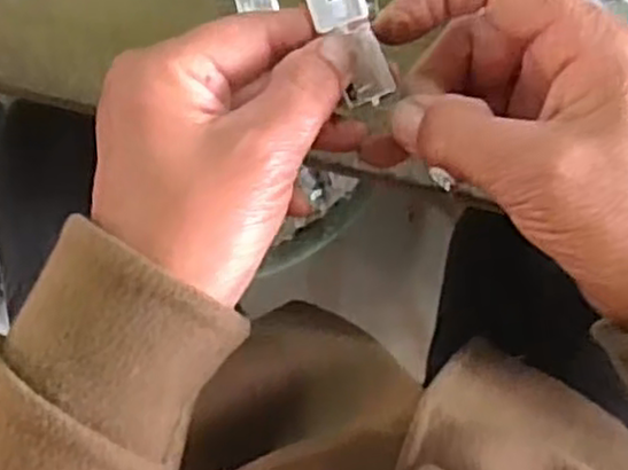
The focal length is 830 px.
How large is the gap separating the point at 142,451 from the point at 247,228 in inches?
3.01

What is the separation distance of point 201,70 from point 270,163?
37mm

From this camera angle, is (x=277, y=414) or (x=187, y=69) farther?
(x=277, y=414)

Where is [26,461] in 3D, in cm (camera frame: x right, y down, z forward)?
(-8.2, 6.5, 23.2)

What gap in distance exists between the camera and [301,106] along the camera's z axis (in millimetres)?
259

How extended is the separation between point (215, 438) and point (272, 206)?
234 millimetres

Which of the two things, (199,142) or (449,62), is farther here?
(449,62)

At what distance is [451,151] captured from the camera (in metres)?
0.26

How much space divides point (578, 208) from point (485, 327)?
0.40 m

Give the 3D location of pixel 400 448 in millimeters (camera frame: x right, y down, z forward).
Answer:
(41, 101, 386)

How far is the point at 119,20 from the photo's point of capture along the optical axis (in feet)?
1.27

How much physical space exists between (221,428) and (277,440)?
0.03m

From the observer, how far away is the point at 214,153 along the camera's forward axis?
0.25 m

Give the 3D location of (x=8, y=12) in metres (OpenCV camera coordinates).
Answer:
(-0.141, -0.103, 0.386)

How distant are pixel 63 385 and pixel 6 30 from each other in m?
0.21

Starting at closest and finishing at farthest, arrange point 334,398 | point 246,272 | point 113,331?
point 113,331, point 246,272, point 334,398

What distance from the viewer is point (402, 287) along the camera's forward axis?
3.624ft

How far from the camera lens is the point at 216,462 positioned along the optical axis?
1.493ft

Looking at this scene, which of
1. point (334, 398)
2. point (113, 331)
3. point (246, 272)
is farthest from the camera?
point (334, 398)

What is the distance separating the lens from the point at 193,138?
25.1 centimetres

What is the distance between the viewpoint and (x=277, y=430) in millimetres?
462

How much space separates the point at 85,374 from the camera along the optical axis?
237mm
